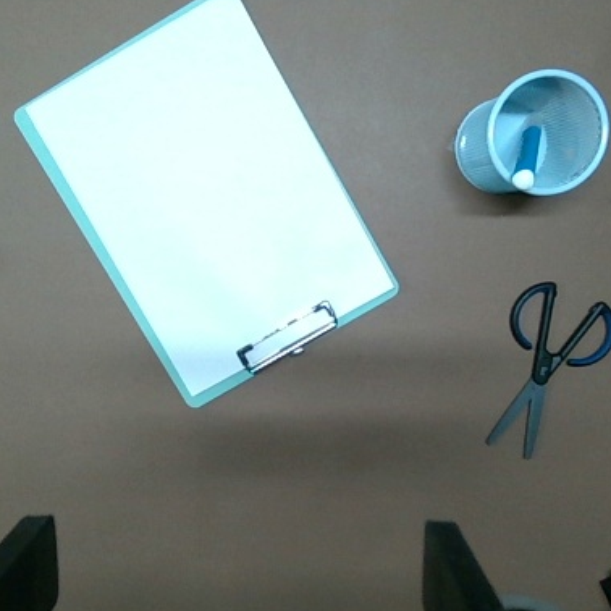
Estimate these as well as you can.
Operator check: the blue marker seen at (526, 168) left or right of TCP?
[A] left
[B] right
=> B
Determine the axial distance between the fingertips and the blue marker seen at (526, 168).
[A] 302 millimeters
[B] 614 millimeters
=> A
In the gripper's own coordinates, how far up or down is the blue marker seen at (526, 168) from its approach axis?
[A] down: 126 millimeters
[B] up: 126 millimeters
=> B
